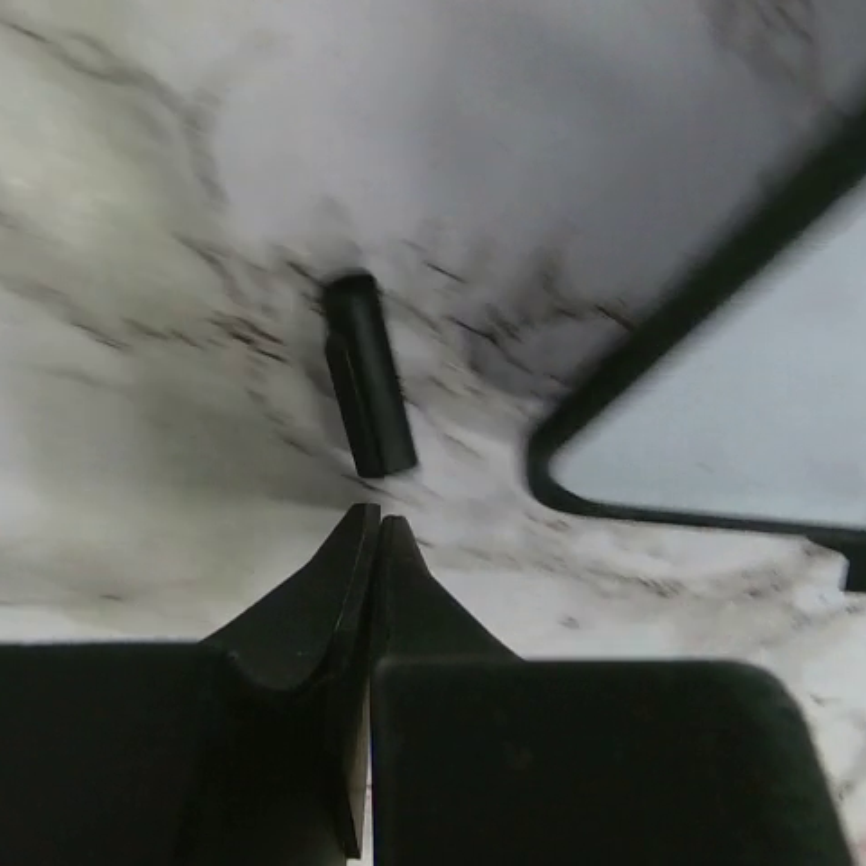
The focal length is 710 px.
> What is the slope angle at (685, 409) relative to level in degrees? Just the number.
31
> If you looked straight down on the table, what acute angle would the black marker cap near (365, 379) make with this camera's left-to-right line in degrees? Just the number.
81
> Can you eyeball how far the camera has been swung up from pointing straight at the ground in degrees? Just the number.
35
